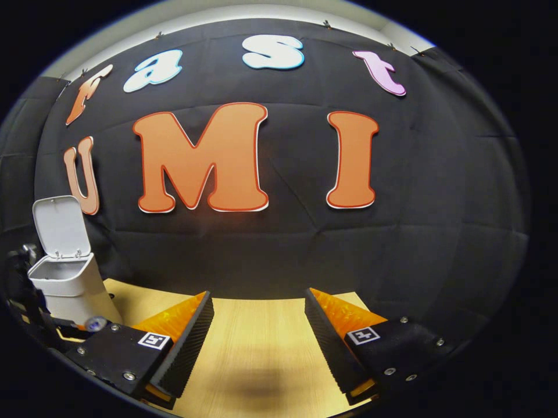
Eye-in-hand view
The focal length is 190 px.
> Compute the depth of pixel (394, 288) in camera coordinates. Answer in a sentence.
That's 65.6 centimeters.
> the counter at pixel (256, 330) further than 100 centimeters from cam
Nope
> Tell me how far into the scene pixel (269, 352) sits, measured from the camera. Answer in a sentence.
Its depth is about 40.6 centimeters.
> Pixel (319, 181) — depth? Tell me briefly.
About 47.8 centimeters.
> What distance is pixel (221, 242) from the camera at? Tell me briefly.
About 49.3 centimeters.
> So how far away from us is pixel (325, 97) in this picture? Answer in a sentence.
Its depth is about 41.7 centimeters.
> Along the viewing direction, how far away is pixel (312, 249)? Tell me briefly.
Looks like 53.6 centimeters.
